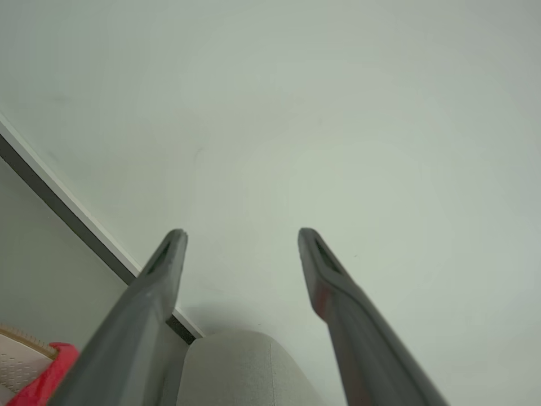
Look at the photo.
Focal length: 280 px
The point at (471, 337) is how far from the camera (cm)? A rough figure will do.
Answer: 93 cm
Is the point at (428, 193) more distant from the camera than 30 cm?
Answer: Yes
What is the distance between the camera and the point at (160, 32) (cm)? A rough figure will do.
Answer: 43 cm
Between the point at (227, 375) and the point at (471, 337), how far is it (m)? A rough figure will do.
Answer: 0.82 m
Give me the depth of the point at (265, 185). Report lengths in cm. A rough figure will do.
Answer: 59 cm
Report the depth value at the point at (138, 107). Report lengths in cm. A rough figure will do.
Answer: 48 cm
